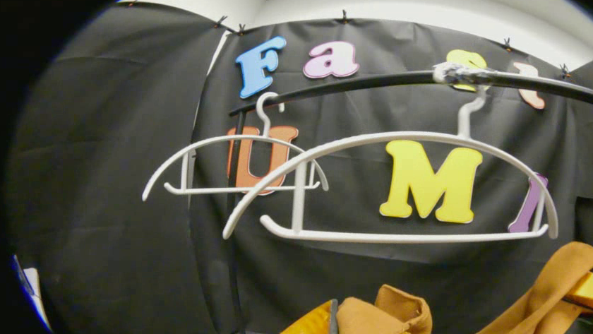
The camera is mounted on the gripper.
| lens-to-surface at <190, 198> distance | 85.6 cm |
| lens-to-surface at <488, 127> distance | 54.5 cm |
| lens-to-surface at <403, 201> distance | 64.3 cm |
| lens-to-surface at <484, 136> distance | 55.0 cm |
| lens-to-surface at <177, 170> distance | 82.3 cm |
